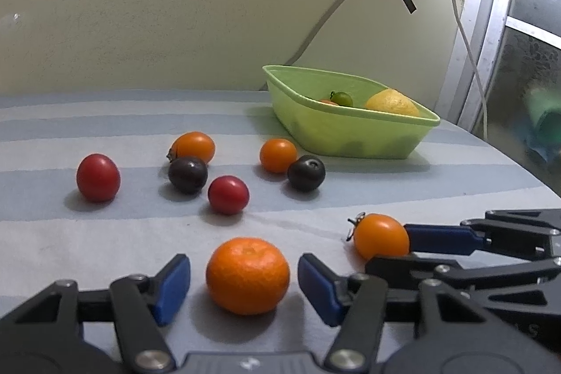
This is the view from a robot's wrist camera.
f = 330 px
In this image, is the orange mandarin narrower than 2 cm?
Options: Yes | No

No

